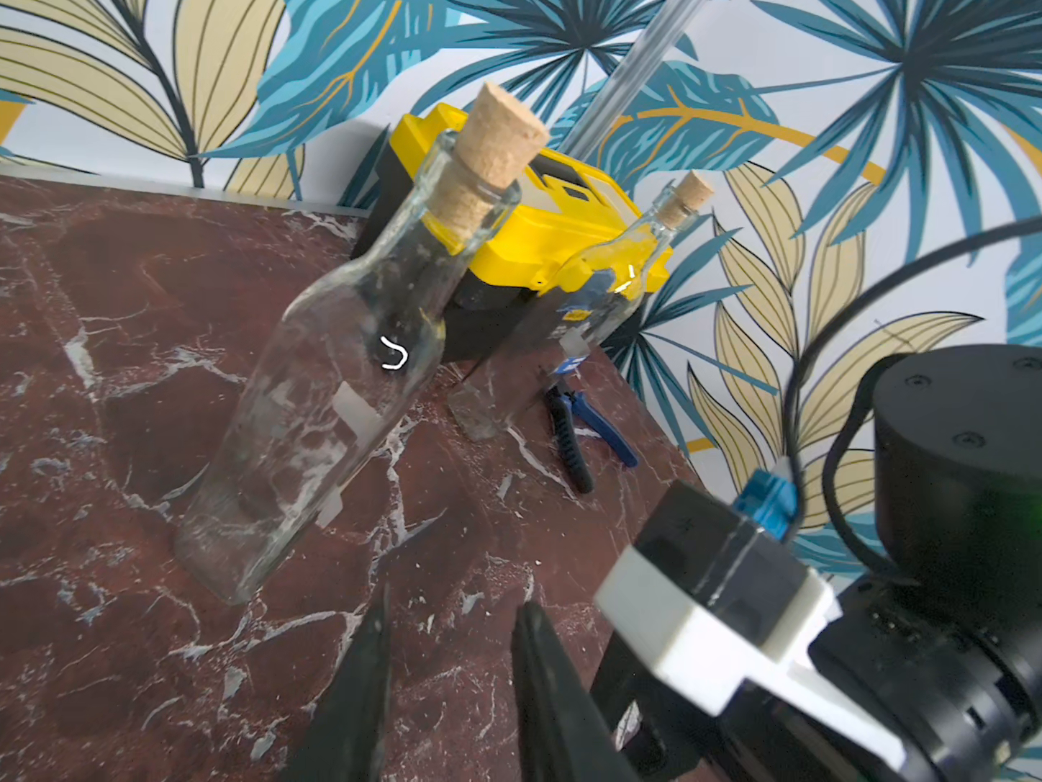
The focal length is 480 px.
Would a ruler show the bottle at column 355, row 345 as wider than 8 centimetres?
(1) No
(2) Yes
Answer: 1
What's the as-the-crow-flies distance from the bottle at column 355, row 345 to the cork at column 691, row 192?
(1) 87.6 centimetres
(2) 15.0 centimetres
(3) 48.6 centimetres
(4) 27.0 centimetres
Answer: 4
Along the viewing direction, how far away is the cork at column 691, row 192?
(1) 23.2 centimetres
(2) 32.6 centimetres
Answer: 2
